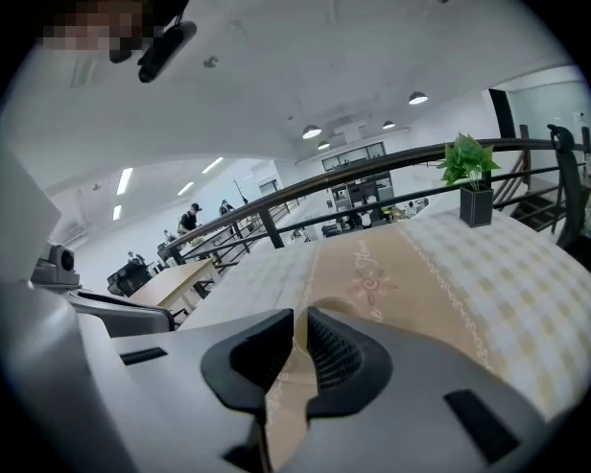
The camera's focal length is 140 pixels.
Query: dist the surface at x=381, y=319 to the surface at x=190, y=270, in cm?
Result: 130.3
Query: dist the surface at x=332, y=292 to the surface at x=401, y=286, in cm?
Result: 16.1
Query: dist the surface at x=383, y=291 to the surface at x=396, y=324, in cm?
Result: 8.7
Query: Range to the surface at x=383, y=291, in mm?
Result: 278
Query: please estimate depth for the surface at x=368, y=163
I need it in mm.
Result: 599
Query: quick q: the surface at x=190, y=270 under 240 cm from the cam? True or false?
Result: True.
